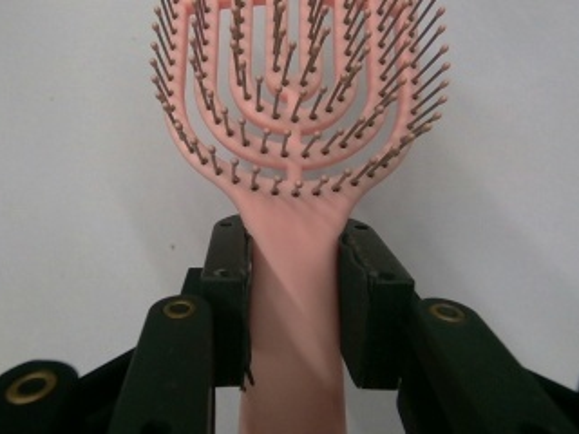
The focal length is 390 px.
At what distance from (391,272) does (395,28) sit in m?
0.05

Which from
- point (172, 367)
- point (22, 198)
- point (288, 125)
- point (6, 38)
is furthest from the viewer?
point (6, 38)

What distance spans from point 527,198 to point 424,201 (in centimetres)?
4.3

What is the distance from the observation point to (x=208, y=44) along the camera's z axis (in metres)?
0.08

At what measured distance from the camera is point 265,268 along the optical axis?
8.6 cm

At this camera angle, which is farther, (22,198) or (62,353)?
(22,198)

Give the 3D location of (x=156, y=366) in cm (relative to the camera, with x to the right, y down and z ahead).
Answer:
(-1.9, 2.1, 5.4)

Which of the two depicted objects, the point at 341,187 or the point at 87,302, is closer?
the point at 341,187

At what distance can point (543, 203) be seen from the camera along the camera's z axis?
0.569 feet

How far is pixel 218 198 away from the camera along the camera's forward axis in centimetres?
16.6

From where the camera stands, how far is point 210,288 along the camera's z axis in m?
0.07

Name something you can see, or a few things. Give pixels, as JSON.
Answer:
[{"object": "hairbrush", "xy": [294, 109]}]

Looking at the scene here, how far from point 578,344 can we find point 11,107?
0.26 m

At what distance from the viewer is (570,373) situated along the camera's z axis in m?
0.15

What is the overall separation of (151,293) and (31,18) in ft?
0.55

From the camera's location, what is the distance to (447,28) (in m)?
0.20

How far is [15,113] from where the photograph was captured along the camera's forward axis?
6.90 inches

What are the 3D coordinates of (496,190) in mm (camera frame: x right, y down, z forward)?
(87, -11, 174)
